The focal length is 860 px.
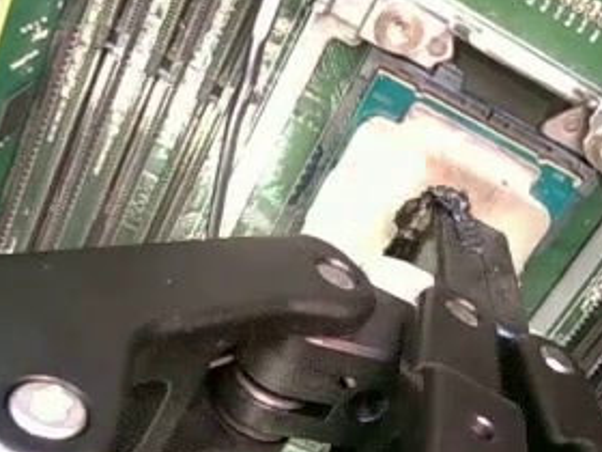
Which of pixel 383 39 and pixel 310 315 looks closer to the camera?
pixel 310 315

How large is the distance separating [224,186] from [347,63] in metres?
0.035

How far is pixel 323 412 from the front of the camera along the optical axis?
0.115m

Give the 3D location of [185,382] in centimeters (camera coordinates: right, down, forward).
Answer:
(-1.4, 1.9, 10.2)

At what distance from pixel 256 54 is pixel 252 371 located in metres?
0.073

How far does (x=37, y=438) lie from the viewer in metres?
0.069

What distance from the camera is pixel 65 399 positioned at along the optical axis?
0.075m

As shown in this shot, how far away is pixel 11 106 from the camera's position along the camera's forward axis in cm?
15.7

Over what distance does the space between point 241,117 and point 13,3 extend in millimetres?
49

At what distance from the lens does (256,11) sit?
0.528 ft

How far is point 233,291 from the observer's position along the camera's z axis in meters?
0.102

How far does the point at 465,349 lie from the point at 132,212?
8.9 centimetres

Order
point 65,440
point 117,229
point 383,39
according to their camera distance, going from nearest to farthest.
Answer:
point 65,440 < point 383,39 < point 117,229

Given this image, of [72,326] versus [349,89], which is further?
[349,89]

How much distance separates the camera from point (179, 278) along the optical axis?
0.100 m

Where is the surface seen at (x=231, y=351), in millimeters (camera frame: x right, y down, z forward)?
(-9, 17, 114)

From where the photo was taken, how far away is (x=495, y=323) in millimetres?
128

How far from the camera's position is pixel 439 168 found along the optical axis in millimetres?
163

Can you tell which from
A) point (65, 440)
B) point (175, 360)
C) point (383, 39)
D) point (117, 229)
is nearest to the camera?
point (65, 440)

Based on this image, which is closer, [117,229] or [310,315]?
[310,315]

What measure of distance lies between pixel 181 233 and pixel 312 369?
7.7 cm

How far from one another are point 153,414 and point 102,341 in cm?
2.1

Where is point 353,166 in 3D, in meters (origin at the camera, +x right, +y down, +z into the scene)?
(0.010, -0.011, 0.164)
